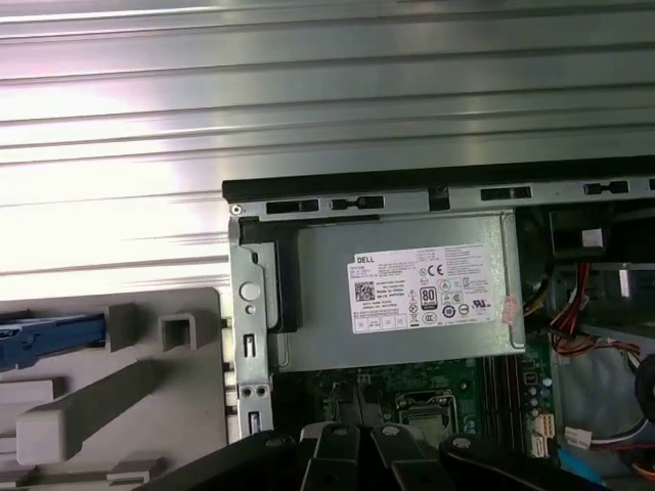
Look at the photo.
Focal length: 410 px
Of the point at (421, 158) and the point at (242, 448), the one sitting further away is the point at (421, 158).
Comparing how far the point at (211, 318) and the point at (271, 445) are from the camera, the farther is the point at (211, 318).
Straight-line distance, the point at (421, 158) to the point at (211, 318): 243 mm.
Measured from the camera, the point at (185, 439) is 356 mm away.
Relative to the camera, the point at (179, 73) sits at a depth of 378 mm.
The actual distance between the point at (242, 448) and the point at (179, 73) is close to 368 mm.
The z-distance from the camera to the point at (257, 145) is 376 mm.
